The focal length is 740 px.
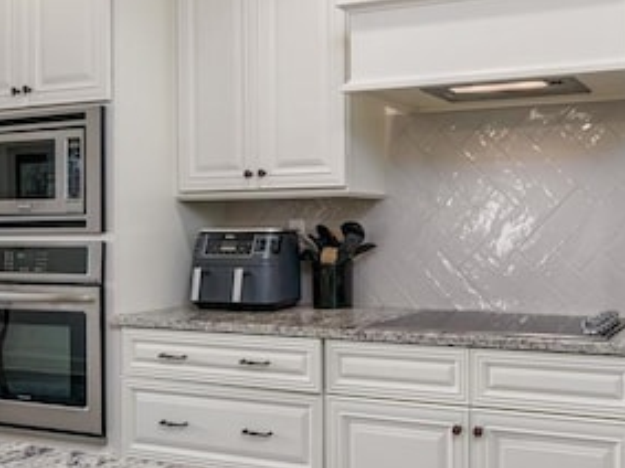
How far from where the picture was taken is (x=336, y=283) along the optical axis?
2985 mm

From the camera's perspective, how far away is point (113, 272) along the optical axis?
2.88m

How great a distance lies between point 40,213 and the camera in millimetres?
3005

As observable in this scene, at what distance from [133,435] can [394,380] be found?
1.07 m

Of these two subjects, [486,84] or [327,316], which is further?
[327,316]

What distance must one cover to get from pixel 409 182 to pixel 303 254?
52 cm

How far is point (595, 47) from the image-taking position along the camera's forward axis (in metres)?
2.06

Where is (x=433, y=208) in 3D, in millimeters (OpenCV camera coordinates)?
(482, -100, 2870)

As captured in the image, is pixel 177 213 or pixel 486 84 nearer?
pixel 486 84

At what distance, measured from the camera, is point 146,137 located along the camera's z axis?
118 inches

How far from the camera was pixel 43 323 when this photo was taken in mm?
3029

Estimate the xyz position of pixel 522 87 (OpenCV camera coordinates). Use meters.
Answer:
(0.69, -0.48, 2.35)

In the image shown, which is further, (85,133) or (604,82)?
(85,133)

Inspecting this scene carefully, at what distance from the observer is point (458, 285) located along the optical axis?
2.82 m

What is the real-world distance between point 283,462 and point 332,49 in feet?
4.72

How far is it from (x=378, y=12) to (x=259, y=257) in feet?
3.34

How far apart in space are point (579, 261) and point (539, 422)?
0.75 m

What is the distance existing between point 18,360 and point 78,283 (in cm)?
44

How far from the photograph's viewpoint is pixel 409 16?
2.37 meters

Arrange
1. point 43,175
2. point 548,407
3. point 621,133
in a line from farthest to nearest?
1. point 43,175
2. point 621,133
3. point 548,407

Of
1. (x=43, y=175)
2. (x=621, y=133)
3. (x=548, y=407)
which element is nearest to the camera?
(x=548, y=407)

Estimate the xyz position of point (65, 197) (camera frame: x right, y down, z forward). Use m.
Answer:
(-0.88, -0.14, 2.94)

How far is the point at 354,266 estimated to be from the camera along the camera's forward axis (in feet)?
9.98
